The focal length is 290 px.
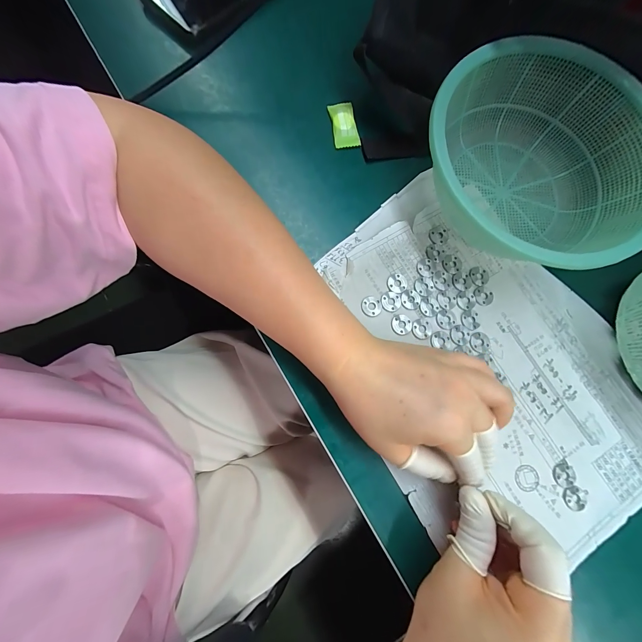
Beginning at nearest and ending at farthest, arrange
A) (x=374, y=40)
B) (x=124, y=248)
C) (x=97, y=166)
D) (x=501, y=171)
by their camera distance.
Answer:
(x=97, y=166), (x=124, y=248), (x=374, y=40), (x=501, y=171)

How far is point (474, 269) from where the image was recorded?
0.258 meters

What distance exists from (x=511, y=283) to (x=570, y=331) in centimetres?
6.4

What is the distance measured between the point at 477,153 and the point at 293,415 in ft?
1.224

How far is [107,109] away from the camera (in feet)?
0.613

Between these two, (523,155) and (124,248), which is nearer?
(124,248)

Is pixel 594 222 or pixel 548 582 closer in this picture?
pixel 548 582

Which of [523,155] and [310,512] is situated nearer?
[523,155]

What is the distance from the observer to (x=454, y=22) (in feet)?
0.789

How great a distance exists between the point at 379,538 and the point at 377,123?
34.3 centimetres

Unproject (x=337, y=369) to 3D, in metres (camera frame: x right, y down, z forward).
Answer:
(0.010, 0.031, 0.184)

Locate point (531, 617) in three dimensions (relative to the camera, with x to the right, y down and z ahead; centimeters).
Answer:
(10.5, 14.9, 14.6)

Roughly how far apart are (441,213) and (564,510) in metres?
0.258

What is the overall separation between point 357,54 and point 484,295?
0.231 metres

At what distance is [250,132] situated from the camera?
28.0cm

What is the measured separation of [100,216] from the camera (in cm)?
18.4

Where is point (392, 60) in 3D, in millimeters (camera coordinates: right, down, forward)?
(60, -217, 243)

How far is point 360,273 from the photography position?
0.249 m

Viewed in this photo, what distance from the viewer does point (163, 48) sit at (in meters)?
0.295

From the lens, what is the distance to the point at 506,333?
0.250m

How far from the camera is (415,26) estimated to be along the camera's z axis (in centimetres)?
24.1

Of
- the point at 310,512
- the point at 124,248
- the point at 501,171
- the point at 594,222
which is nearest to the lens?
the point at 124,248

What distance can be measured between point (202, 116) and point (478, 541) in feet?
1.327
